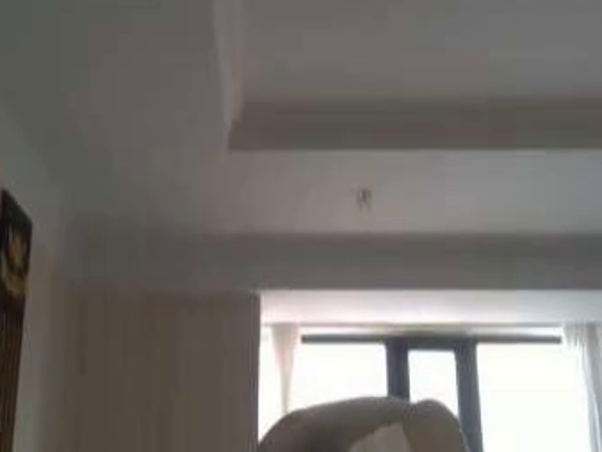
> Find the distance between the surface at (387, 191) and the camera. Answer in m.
Roughly 3.144 m from the viewpoint.
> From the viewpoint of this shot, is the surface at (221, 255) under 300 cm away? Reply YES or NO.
NO
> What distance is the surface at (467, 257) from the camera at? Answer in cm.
I'd estimate 369.3 cm.
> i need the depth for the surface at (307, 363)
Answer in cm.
I'd estimate 474.6 cm.
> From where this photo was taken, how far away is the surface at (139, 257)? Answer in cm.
Approximately 357.6 cm.
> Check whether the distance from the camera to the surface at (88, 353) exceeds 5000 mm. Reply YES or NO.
NO
